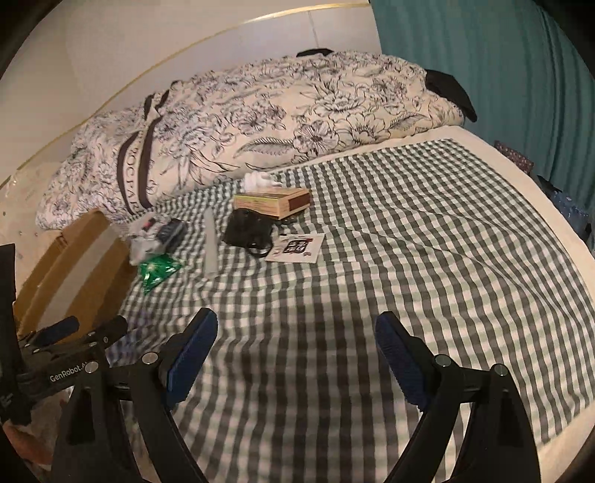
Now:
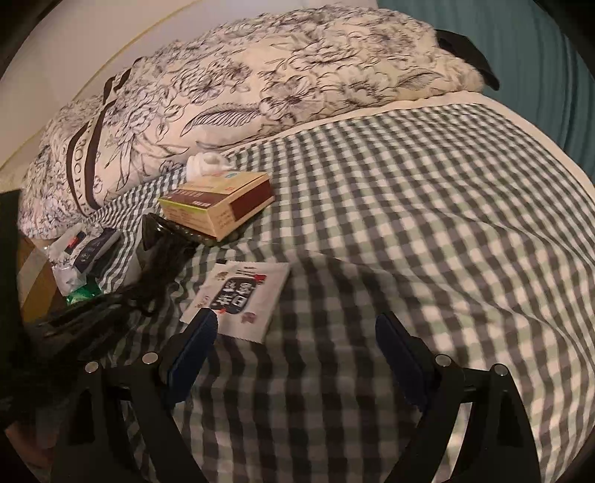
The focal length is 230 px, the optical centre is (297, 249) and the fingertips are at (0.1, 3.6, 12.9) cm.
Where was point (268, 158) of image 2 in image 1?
[301, 179]
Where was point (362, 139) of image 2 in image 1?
[363, 169]
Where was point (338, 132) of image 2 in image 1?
[347, 164]
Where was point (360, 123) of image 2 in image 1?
[362, 157]
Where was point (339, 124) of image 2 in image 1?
[348, 158]
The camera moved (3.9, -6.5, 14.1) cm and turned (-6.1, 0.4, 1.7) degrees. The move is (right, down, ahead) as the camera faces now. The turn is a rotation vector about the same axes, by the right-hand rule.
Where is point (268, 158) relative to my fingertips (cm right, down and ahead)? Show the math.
Match in image 1: (301, 179)
Lens distortion: too large to triangulate
Depth by eye ≈ 28.4 cm
Right of the camera ≈ -3.8 cm
Down from the camera ≈ -11.9 cm
Offset = (right, down, depth) - fingertips = (-3.8, -11.9, 28.4) - (0.1, 3.6, 12.9) = (-3.9, -15.5, 15.5) cm
Between the fingers? no
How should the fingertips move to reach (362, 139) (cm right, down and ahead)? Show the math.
Match in image 1: (363, 169)
Lens distortion: too large to triangulate
Depth by eye ≈ 24.5 cm
Right of the camera ≈ 7.7 cm
Down from the camera ≈ -13.1 cm
Offset = (right, down, depth) - fingertips = (7.7, -13.1, 24.5) - (0.1, 3.6, 12.9) = (7.6, -16.7, 11.6) cm
Between the fingers? no
